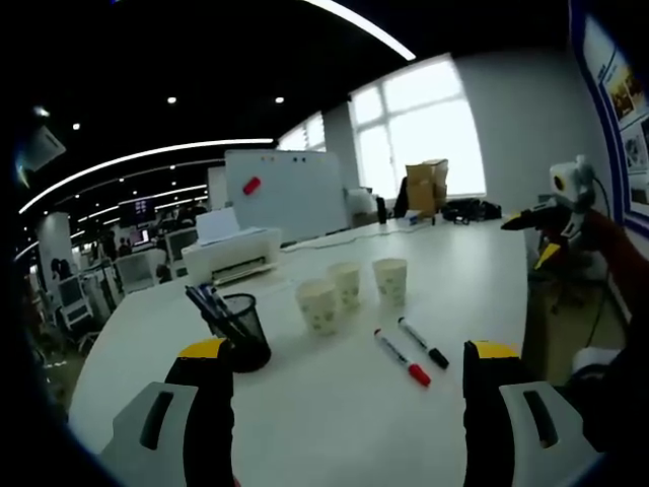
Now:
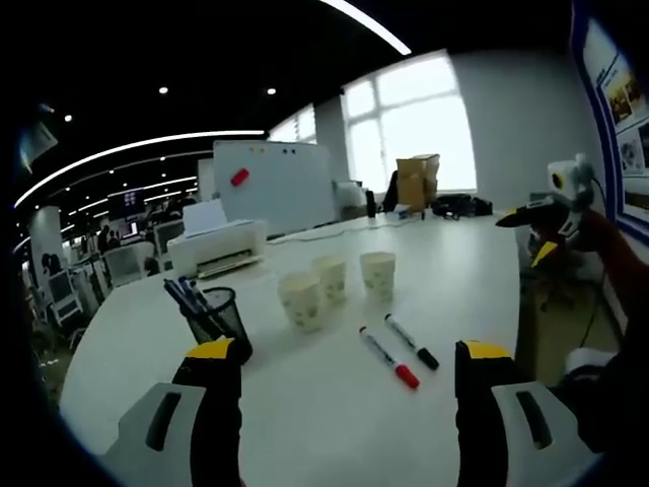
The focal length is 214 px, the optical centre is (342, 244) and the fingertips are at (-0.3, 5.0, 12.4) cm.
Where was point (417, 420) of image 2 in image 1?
[428, 416]
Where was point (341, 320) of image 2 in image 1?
[356, 324]
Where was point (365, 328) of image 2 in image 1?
[379, 330]
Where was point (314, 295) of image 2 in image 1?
[331, 300]
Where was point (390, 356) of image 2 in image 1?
[404, 356]
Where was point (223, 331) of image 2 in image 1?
[243, 335]
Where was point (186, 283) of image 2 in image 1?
[207, 290]
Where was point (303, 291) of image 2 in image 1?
[320, 296]
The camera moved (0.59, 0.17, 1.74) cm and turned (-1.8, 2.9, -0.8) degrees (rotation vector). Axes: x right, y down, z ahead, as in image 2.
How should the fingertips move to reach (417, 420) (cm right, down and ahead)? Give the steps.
Match in image 1: (428, 416)
Lens distortion: significant, but it mostly cancels in the depth
Without the rotation = (428, 416) rotated by (1.8, -2.9, 0.8) degrees = (412, 403)
Parallax in y = 403 - 420 = -17 px
Pixels from centre = 403 - 244 = 159 px
Depth = (focal length × move down - pixels from centre × move ahead) / parallax = (214 × 0.17 - 159 × 1.74) / (-17) = (36.38 - 276.66) / (-17) = -240.28 / (-17) = 14.1 cm
Right of the camera ≈ 7.1 cm
Down from the camera ≈ 16.6 cm
From the fingertips = (right, down, depth) - fingertips = (7.1, 16.6, 14.1) - (-0.3, 5.0, 12.4) = (7.4, 11.6, 1.7) cm
Would the fingertips close on that exact spot? no
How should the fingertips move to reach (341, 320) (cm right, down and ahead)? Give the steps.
Match in image 1: (356, 324)
Lens distortion: small
Without the rotation = (356, 324) rotated by (1.8, -2.9, 0.8) degrees = (344, 316)
Parallax in y = 316 - 320 = -4 px, too small to triangulate
Depth by eye ≈ 35.4 cm
Right of the camera ≈ -0.2 cm
Down from the camera ≈ 13.0 cm
From the fingertips = (right, down, depth) - fingertips = (-0.2, 13.0, 35.4) - (-0.3, 5.0, 12.4) = (0.1, 8.0, 23.0) cm
Would the fingertips close on that exact spot? no
